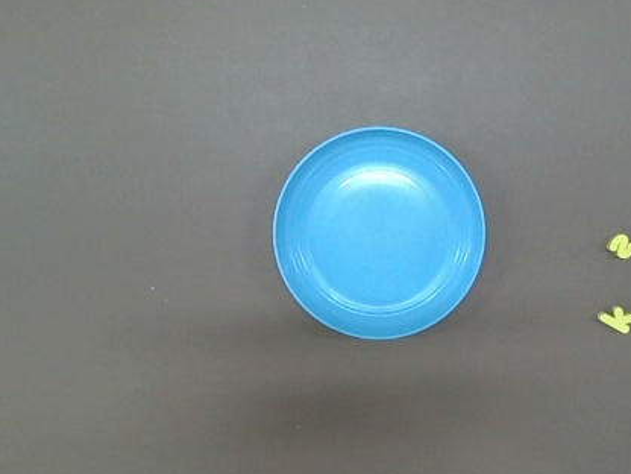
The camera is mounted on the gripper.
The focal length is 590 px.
Operator: Less than 110 cm between the lens and the blue plate @ (x=379, y=233)? Return a boolean.
Robot: True
Operator: Less than 100 cm between the lens and the surface at (x=293, y=473)? Return a boolean.
Robot: True
Operator: Less than 100 cm between the lens and the surface at (x=81, y=26)? Return a boolean.
Robot: True
Operator: Less than 40 cm between the lens and the surface at (x=616, y=82)? Return a boolean.
Robot: False
Operator: Less than 24 cm between the lens and the surface at (x=366, y=167)? Return a boolean.
Robot: False
Operator: Less than 150 cm between the lens and the surface at (x=119, y=254)? Return a boolean.
Robot: True
